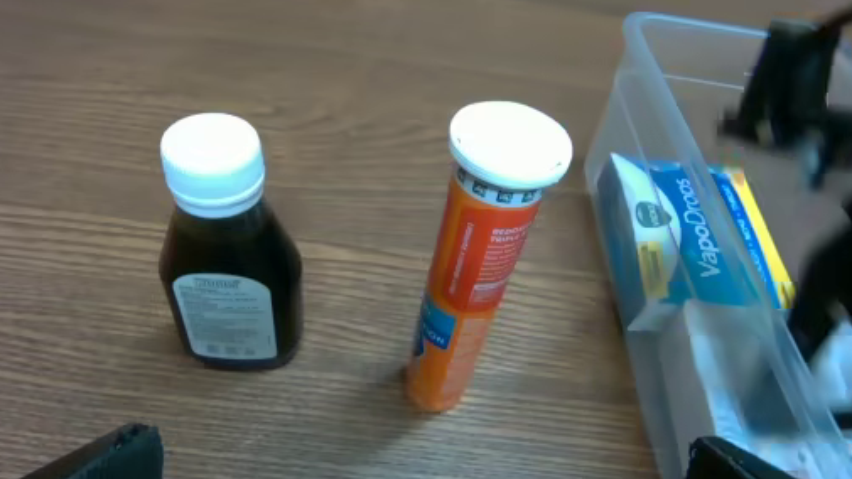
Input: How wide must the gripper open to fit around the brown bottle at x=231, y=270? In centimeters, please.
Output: Roughly 4.4 cm
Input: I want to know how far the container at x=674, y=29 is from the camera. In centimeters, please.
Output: Roughly 31.0 cm
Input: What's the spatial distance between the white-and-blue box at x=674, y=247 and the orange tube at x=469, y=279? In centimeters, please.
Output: Roughly 14.1 cm
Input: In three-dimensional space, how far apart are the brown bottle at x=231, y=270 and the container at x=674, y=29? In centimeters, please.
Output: Roughly 27.7 cm
